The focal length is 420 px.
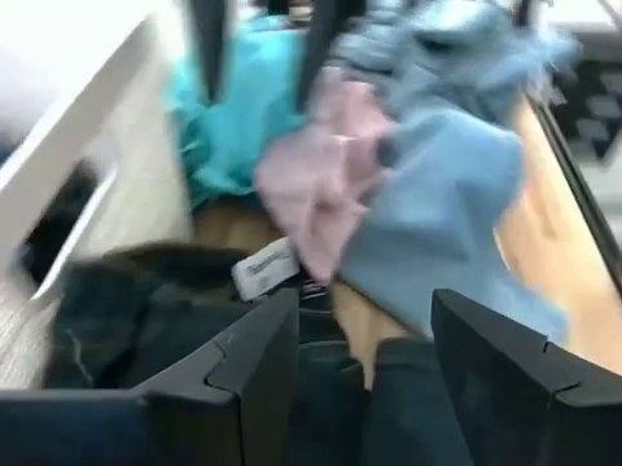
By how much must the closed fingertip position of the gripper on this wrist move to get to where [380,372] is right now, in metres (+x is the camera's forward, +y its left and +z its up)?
(0.162, -0.029, -0.071)

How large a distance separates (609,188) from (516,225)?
169.7 centimetres

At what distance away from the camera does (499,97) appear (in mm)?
426

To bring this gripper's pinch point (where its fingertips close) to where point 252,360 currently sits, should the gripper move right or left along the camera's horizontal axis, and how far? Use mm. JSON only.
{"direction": "left", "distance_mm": 25}

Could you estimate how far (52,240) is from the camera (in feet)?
0.644

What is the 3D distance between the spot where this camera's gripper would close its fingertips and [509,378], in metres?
0.044

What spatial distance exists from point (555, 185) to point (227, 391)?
49.4cm

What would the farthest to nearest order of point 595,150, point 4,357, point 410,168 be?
point 595,150
point 410,168
point 4,357

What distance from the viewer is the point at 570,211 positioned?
1.405 feet

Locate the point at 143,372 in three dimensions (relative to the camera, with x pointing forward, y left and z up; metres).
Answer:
(0.210, 0.082, -0.069)

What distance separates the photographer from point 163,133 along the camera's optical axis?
0.977 ft

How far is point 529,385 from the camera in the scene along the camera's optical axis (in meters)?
0.062

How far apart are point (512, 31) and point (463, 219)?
0.866ft

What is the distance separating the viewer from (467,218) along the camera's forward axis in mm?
315

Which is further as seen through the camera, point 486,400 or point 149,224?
point 149,224

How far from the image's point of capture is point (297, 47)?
35.3cm

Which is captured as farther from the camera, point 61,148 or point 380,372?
point 380,372

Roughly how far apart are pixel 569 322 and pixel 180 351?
0.311m

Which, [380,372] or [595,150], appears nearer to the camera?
[380,372]

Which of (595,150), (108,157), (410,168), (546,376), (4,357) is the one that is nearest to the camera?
(546,376)

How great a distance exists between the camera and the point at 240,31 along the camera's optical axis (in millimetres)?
371

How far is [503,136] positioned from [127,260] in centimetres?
27.0

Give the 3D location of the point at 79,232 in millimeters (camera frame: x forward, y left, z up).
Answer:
(206, 110, 0)

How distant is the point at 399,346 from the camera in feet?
0.907

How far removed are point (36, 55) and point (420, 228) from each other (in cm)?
29.8

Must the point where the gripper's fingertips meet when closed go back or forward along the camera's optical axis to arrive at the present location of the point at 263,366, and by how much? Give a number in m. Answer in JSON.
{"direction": "back", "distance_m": 0.038}

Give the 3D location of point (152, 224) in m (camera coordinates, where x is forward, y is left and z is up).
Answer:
(0.292, 0.108, 0.006)
